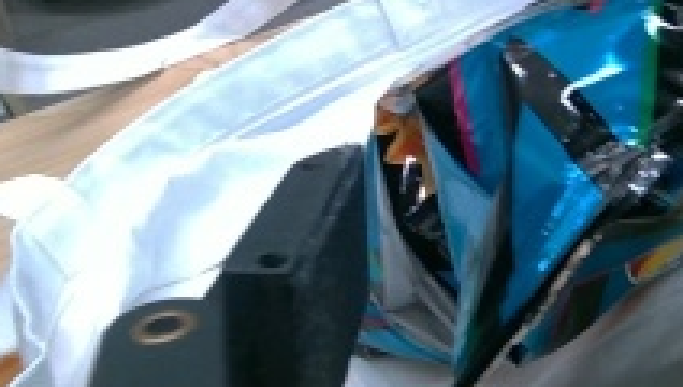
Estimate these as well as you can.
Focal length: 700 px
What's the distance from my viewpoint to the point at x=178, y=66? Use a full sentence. The point at x=178, y=66 sits 44.5 centimetres from the camera.
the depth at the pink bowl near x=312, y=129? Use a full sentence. I don't see any pink bowl in this image.
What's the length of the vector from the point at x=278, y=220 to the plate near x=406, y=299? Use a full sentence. I can't see the plate here.
